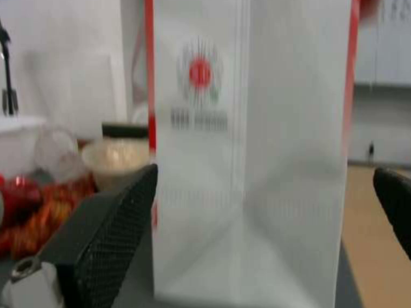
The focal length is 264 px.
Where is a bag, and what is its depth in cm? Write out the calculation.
Position in the image: (251, 154)
Edge pixels: (156, 147), (345, 147)
Span in pixels = 345 - 156 = 189 px
True span ~ 17.8 cm
Distance from the camera = focal length * true span / span in pixels = 264 * 17.8 / 189 = 24.9 cm
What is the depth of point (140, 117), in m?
0.774
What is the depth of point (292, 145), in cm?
24.0
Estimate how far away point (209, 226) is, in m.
0.266
